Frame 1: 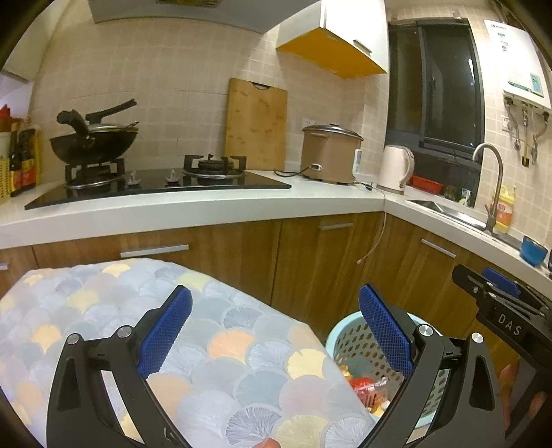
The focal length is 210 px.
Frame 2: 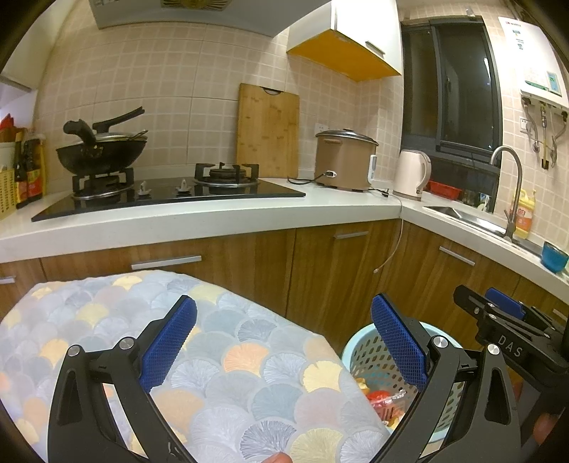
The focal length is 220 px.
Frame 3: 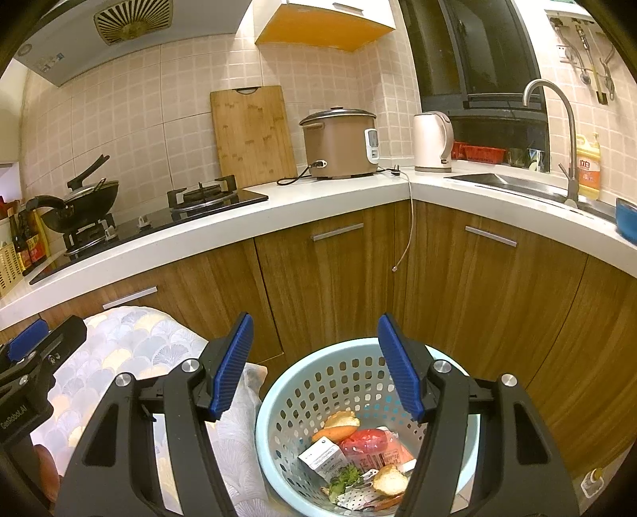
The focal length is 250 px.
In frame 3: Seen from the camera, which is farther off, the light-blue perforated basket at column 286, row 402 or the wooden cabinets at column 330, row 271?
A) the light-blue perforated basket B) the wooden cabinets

B

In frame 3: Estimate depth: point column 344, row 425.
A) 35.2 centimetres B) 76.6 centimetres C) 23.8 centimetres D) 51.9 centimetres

A

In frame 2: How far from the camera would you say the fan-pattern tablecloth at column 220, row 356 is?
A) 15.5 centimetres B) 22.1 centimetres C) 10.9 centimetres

B

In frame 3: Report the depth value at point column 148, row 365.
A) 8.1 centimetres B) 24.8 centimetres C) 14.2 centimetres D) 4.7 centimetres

B

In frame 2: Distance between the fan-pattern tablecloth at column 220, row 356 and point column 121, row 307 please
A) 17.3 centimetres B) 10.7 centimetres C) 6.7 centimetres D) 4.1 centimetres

A

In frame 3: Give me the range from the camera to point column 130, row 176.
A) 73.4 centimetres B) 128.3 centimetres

A

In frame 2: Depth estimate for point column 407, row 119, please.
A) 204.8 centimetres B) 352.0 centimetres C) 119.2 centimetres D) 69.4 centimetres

C

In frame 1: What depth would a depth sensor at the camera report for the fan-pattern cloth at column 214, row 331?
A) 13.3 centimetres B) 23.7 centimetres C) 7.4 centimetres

B

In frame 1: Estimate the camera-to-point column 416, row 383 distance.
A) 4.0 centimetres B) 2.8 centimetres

A

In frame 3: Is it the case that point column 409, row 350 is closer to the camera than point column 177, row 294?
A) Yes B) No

A

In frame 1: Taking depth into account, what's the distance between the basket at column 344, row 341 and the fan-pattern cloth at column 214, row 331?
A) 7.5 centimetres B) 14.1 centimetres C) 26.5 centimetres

C

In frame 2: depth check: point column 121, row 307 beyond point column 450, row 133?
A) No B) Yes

A

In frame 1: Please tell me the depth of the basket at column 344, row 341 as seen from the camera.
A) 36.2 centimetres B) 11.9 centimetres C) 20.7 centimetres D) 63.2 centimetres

A

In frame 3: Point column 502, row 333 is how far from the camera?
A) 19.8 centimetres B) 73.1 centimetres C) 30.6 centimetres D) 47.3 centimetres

D

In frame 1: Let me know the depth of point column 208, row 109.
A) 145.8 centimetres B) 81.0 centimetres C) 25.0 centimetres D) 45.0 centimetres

B

